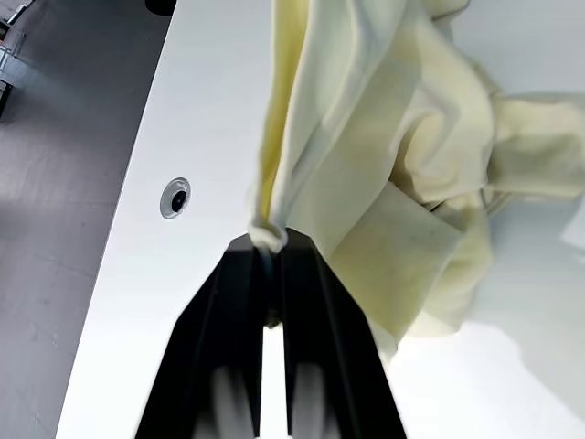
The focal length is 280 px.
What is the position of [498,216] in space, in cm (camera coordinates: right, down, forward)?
(13.5, -1.1, 18.2)

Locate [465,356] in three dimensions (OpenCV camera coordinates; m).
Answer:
(0.112, 0.080, 0.179)

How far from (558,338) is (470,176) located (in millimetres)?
106

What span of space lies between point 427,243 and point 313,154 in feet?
0.339

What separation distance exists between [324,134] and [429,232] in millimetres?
102

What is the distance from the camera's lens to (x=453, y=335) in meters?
0.184

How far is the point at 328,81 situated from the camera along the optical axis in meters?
0.089

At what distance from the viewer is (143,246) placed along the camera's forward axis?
0.410 metres

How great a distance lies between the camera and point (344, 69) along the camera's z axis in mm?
91

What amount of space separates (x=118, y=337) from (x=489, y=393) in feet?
1.377

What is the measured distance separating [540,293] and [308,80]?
18.6 cm

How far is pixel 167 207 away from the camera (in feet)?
1.336

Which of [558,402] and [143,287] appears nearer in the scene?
[558,402]

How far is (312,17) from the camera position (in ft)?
0.282

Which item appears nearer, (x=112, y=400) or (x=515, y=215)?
(x=515, y=215)

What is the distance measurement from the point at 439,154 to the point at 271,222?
131 mm

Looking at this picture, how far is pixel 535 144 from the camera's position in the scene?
17.3cm

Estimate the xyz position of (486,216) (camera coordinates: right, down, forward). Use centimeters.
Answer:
(12.8, -1.1, 18.3)

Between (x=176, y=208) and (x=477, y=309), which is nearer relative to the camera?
(x=477, y=309)

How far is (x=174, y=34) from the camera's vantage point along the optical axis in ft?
1.803

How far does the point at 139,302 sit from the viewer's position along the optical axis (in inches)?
14.98
